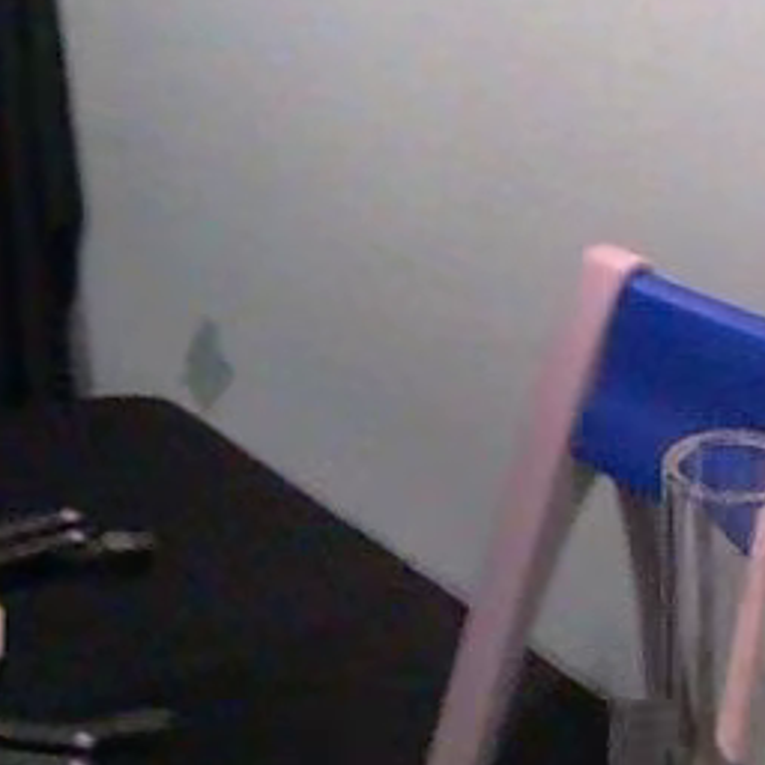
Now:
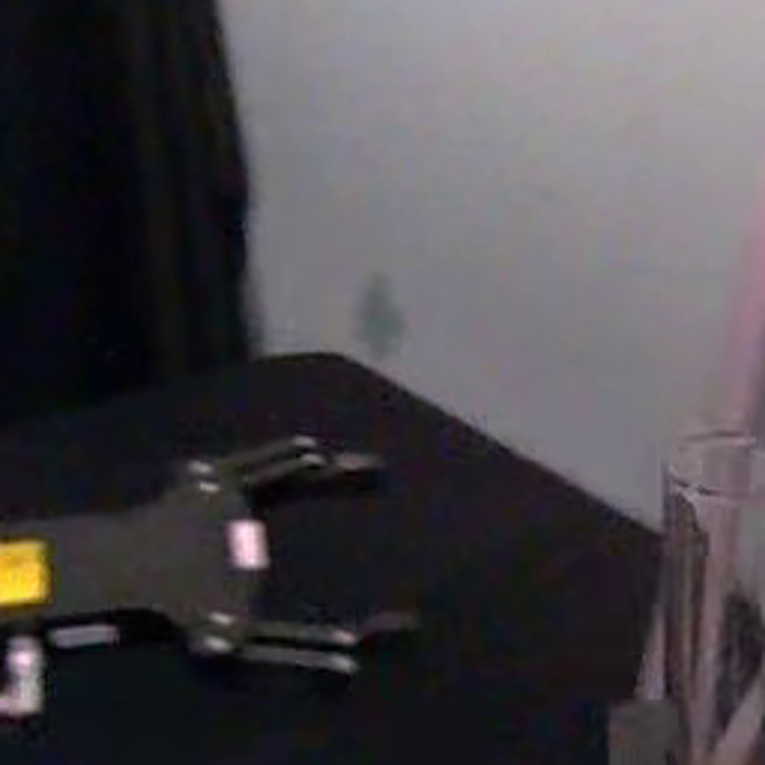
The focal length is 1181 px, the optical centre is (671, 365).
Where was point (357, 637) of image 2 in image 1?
[98, 739]
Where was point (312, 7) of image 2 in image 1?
[155, 39]
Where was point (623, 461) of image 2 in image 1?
[446, 534]
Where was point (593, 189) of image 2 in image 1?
[427, 254]
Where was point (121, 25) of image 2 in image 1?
out of view
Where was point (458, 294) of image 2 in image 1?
[289, 348]
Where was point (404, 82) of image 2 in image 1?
[245, 126]
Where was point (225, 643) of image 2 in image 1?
out of view
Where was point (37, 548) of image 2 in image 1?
out of view
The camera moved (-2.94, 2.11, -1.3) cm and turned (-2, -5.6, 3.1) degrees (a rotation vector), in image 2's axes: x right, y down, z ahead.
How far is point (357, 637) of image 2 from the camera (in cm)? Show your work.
Same point in image 1: (98, 739)
Lens distortion: small
Without the rotation = (98, 739) rotated by (2, 5.6, -3.1) degrees = (258, 706)
Disparity in x = 258 − 357 = -99 px
Pixels from centre = 258 − 671 = -413 px
Depth = (focal length × move right − pixels from centre × move ahead) / disparity = (1181 × (-2.94) − (-413) × (-1.3)) / (-99) = (-3472.14 − 536.9) / (-99) = -4009.04 / (-99) = 40.5 cm
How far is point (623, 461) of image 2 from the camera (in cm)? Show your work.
Same point in image 1: (446, 534)
Lens distortion: small
Without the rotation = (446, 534) rotated by (2, 5.6, -3.1) degrees = (573, 499)
Disparity in x = 573 − 623 = -50 px
Pixels from centre = 573 − 671 = -98 px
Depth = (focal length × move right − pixels from centre × move ahead) / disparity = (1181 × (-2.94) − (-98) × (-1.3)) / (-50) = (-3472.14 − 127.4) / (-50) = -3599.54 / (-50) = 72.0 cm
